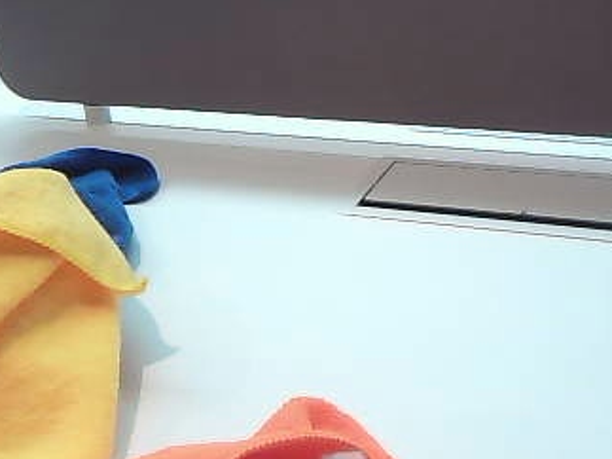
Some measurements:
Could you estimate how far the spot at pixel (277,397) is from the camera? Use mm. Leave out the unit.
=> 433
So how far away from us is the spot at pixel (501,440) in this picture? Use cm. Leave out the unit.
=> 38.8
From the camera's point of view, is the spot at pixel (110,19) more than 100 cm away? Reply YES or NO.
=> NO
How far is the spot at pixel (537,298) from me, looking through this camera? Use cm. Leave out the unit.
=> 49.4
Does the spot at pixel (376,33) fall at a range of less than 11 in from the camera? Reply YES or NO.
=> NO
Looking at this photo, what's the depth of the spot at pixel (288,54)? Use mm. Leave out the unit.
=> 736
